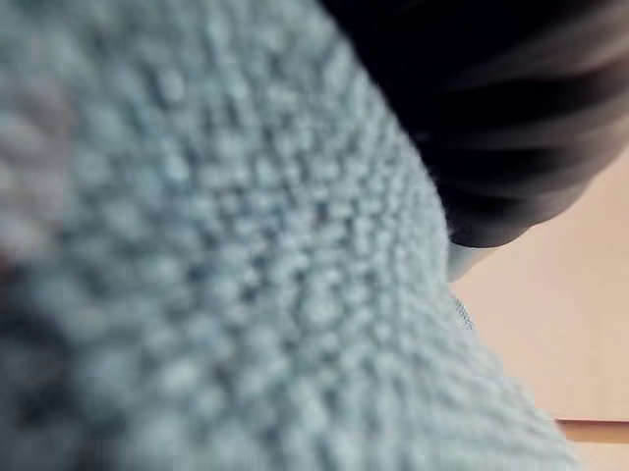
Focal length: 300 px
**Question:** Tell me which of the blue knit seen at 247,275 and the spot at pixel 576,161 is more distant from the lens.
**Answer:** My answer is the spot at pixel 576,161.

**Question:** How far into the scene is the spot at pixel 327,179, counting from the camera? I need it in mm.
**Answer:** Maybe 50 mm.

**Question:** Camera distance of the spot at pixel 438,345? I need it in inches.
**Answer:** It's roughly 2.0 in from the lens.

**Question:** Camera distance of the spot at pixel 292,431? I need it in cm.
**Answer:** 3.4 cm, roughly.

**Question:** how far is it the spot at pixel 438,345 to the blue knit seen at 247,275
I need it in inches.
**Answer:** The distance is about 1.3 in.

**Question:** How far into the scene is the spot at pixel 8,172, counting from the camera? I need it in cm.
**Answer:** It's 3.4 cm away.

